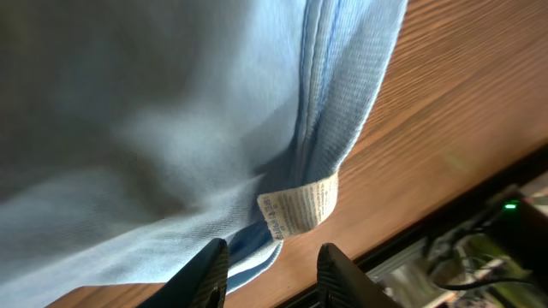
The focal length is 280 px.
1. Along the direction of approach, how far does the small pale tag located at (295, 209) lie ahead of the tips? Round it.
5 centimetres more.
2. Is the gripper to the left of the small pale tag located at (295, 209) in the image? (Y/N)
Y
